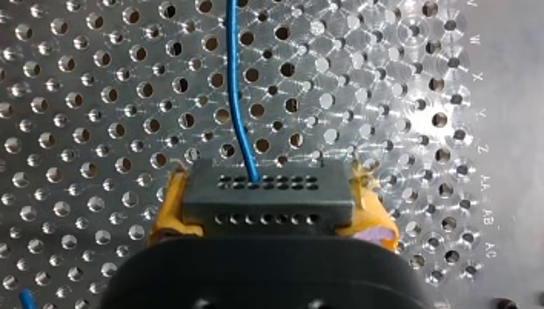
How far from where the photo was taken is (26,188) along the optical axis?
0.265m

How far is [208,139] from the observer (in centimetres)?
26.3

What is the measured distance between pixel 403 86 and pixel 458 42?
37 millimetres

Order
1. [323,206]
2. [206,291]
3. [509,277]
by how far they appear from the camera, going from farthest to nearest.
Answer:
[509,277] → [323,206] → [206,291]

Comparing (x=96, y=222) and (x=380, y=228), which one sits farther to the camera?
(x=96, y=222)

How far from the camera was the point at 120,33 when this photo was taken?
9.92 inches

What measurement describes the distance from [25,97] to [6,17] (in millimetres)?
44

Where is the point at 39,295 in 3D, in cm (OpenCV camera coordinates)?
(-14.0, 8.5, 27.5)

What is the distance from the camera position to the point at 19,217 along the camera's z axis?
26.7 centimetres

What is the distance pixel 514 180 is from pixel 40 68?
0.273 m

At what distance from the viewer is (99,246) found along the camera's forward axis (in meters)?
0.270

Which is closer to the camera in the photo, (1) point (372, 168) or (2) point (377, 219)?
(2) point (377, 219)

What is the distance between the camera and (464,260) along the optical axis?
10.68 inches

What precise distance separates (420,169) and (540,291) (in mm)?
104

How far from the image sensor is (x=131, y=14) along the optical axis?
0.833 feet

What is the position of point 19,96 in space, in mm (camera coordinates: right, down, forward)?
(-141, -33, 257)

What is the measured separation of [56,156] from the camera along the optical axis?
26.2 cm
